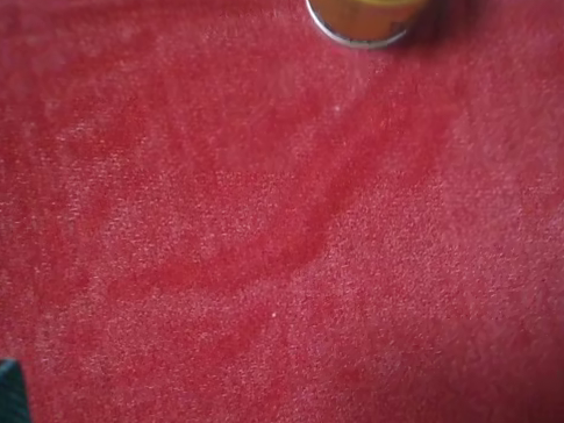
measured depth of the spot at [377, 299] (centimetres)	37.4
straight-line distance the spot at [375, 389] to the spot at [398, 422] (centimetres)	2.1
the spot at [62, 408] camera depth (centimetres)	37.0
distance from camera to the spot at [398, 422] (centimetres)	37.3
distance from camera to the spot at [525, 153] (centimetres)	37.8
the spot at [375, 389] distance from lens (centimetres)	37.3
